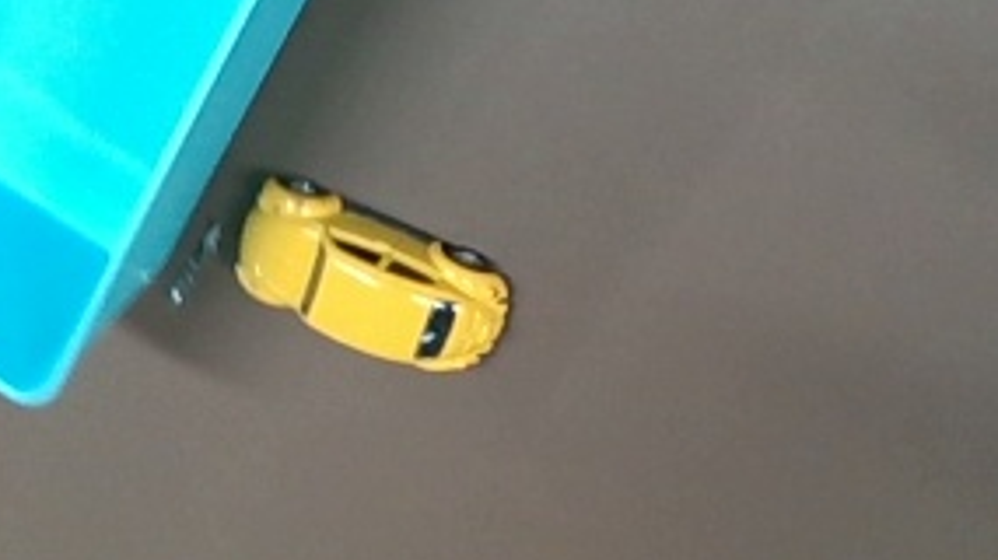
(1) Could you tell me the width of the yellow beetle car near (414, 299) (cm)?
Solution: About 5.1 cm
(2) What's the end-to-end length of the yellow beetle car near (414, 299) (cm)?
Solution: About 10.6 cm
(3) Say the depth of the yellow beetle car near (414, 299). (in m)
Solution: About 0.504 m
